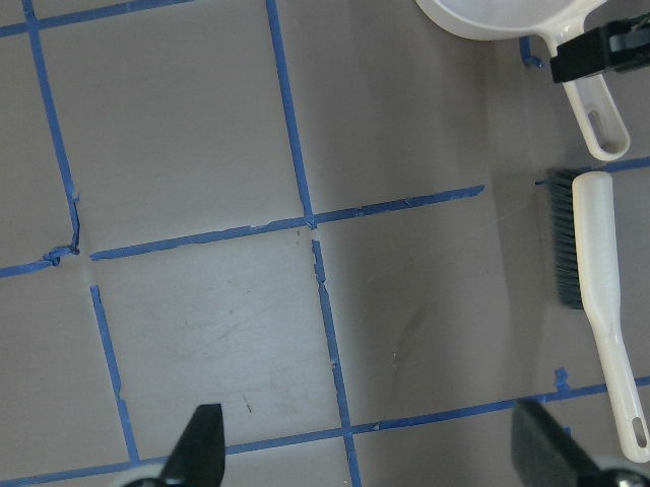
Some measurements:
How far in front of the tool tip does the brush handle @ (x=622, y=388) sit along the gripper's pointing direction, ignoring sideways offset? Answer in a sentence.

Projected onto the approach axis, the distance from the fingertips to the brush handle @ (x=622, y=388) comes to 28.2cm.

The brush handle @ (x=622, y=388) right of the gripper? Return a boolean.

true

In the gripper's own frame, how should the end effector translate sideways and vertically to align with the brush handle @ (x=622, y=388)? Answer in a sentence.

The sideways and vertical offset from the gripper's axis to the brush handle @ (x=622, y=388) is 27.2cm to the right and 11.2cm down.

